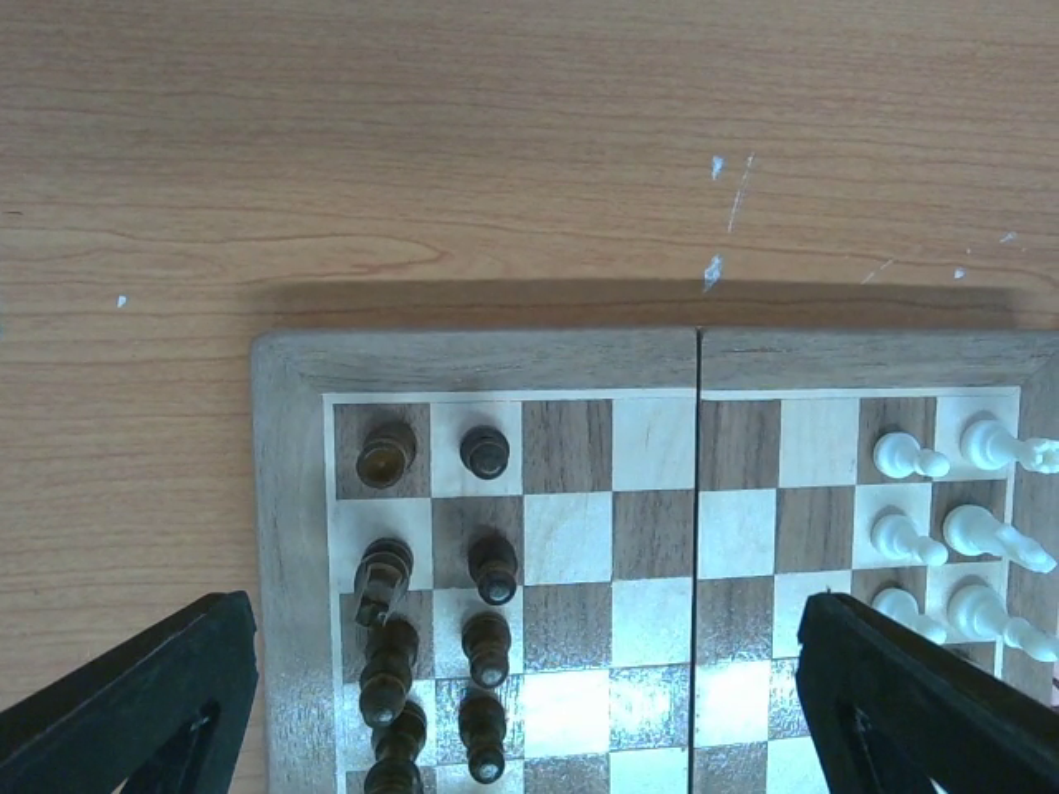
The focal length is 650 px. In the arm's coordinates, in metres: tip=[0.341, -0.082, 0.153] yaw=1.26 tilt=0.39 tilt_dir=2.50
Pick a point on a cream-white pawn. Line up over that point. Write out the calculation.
Cream-white pawn: at (899, 455)
Spot straight below the gripper: (480, 484)
Error right in the picture ≈ 0.143 m
Error up in the picture ≈ 0.007 m
Picture right, in the arm's axes = (cos(yaw), sin(yaw)) = (cos(1.26), sin(1.26)) = (0.306, 0.952)
Picture up, in the arm's axes = (-sin(yaw), cos(yaw)) = (-0.952, 0.306)
Move = error right × picture right + error up × picture up = 0.143 × (0.306, 0.952) + 0.007 × (-0.952, 0.306) = (0.037, 0.138) m
Target = tip + move = (0.341, -0.082) + (0.037, 0.138) = (0.378, 0.056) m
Distance to move = √(0.037² + 0.138²) = 0.143 m
Lined up already (within 0.02 m)? 0.143 ≥ 0.02, so no
